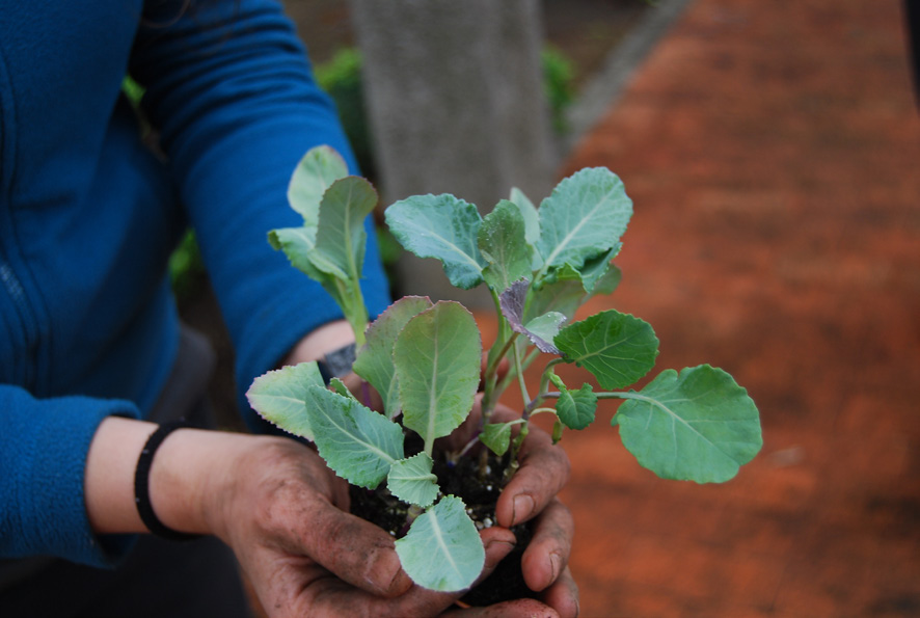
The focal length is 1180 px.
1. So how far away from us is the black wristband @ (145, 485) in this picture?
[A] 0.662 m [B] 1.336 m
A
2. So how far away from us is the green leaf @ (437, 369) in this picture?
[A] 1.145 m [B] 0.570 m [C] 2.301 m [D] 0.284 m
B
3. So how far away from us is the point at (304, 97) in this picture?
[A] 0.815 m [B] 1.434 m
A
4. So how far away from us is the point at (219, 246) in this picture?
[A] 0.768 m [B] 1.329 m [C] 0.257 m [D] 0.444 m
A
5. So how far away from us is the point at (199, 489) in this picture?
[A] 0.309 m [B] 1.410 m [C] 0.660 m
C
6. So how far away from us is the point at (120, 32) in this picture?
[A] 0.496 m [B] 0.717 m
B
